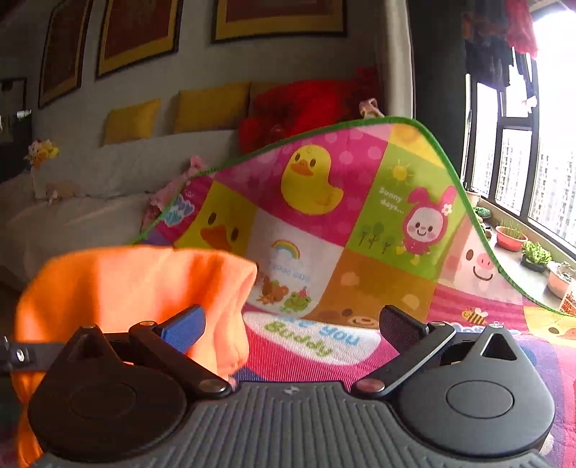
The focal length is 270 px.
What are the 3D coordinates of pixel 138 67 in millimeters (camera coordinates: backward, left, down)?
(-1129, 900, -1039)

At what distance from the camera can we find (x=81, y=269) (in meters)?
0.13

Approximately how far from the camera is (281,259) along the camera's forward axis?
48.2 cm

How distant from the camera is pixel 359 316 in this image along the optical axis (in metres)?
0.42

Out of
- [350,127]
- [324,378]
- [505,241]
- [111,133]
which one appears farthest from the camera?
[505,241]

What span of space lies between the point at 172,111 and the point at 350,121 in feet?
3.92

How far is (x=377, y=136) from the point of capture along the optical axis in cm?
39.1

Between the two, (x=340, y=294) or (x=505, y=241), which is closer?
(x=340, y=294)

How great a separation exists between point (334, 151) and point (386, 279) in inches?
9.39

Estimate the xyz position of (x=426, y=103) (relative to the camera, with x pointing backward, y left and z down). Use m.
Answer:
(-0.740, -0.462, -0.479)

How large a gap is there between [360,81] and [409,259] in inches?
27.13

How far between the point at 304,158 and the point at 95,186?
1.35 metres

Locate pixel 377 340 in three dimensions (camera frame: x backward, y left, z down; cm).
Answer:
(-24.3, -8.5, 9.4)

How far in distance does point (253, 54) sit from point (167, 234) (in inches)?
39.69

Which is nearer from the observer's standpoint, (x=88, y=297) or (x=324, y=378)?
(x=88, y=297)

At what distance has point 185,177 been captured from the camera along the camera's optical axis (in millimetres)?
860

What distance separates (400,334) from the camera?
0.341 feet

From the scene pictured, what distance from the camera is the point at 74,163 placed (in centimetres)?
121.8

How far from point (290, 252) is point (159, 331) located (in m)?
0.39

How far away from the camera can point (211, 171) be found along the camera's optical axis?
62.3cm

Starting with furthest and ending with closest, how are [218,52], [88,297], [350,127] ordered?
[218,52], [350,127], [88,297]

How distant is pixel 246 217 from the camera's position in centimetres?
53.8

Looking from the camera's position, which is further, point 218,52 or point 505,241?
point 505,241
